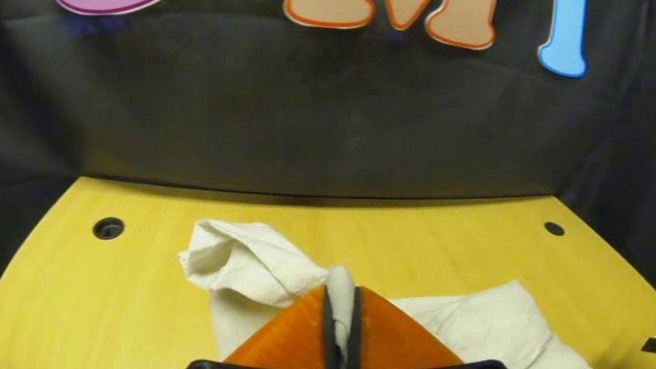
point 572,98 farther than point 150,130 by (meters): 0.089
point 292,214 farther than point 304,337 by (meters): 0.405
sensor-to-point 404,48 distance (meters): 0.391
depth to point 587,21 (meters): 0.373
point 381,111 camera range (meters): 0.451
